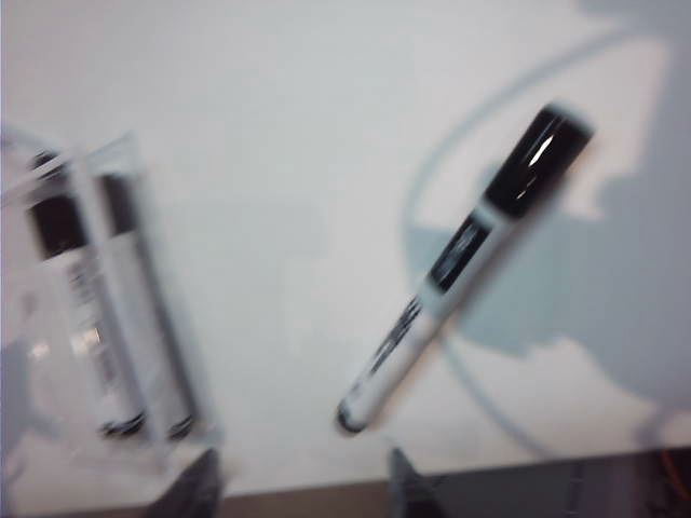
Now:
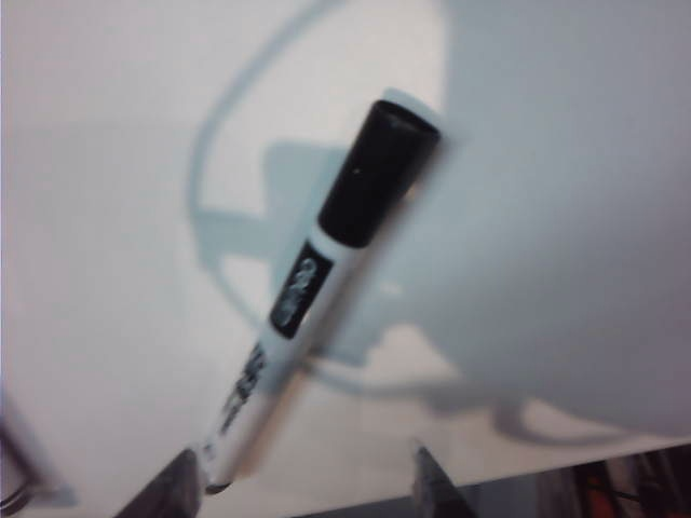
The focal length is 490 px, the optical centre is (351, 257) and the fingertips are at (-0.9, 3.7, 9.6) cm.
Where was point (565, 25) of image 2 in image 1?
out of view
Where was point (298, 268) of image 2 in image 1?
[461, 233]
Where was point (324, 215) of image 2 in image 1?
[491, 188]
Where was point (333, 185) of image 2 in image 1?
[502, 166]
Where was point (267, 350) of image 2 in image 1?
[423, 300]
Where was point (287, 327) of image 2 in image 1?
[444, 281]
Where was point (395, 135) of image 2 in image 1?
[559, 129]
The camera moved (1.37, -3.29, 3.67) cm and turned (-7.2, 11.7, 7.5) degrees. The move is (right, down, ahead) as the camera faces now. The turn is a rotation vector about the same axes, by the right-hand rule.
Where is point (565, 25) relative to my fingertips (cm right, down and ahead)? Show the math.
In image 1: out of view, so can't triangulate
Depth by eye ≈ 9.6 cm
Right of the camera = (x − centre x) × depth ÷ focal length = (565 − 351) × 9.6 ÷ 490 = 4.2 cm
Down from the camera = (y − centre y) × depth ÷ focal length = (25 − 257) × 9.6 ÷ 490 = -4.5 cm
From the fingertips = (right, down, depth) − fingertips = (4.2, -4.5, 9.6) − (-0.9, 3.7, 9.6) = (5.1, -8.2, 0.0) cm
Between the fingers? no
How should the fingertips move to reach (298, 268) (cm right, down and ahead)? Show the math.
In image 1: (461, 233)
Lens distortion: small
With the camera's turn undone = (461, 233) rotated by (7.2, -11.7, -7.5) degrees = (352, 164)
Parallax in y = 164 − 268 = -104 px
Pixels from centre = 164 − 257 = -93 px
Depth = (focal length × move down − pixels from centre × move ahead) ÷ parallax = (490 × (-3.29) − (-93) × 3.67) ÷ (-104) = (-1612.1 − (-341.31)) ÷ (-104) = -1270.79 ÷ (-104) = 12.2 cm
Right of the camera = (x − centre x) × depth ÷ focal length = (298 − 351) × 12.2 ÷ 490 = -1.3 cm
Down from the camera = (y − centre y) × depth ÷ focal length = (268 − 257) × 12.2 ÷ 490 = 0.3 cm
From the fingertips = (right, down, depth) − fingertips = (-1.3, 0.3, 12.2) − (-0.9, 3.7, 9.6) = (-0.4, -3.4, 2.6) cm
Between the fingers? no
